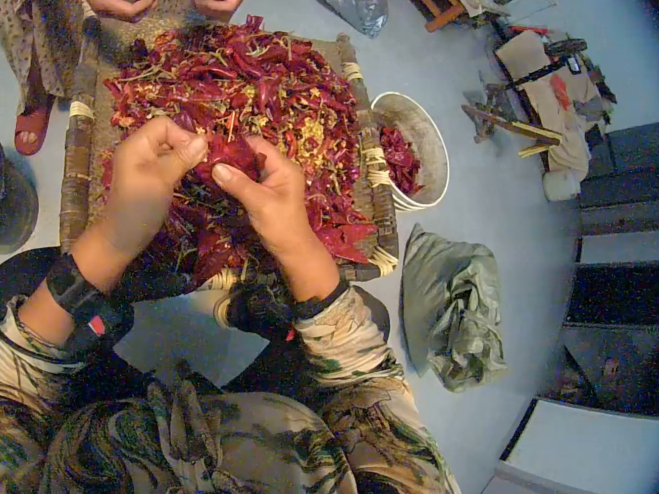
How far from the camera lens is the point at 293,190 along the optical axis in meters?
0.27

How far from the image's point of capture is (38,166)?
0.48m

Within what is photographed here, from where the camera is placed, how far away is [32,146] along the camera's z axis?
1.509 feet

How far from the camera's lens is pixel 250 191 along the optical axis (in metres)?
0.26

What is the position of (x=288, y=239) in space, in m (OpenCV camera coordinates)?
(-0.038, -0.007, 0.280)

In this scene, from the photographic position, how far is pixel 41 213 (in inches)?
19.68

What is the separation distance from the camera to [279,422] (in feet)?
0.78

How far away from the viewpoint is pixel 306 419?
258mm

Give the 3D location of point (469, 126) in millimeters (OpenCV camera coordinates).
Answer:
(817, -650, 1480)

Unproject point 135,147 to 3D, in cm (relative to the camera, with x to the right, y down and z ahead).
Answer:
(-14.9, -8.2, 19.7)

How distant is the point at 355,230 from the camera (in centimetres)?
55.6

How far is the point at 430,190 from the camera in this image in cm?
79.4
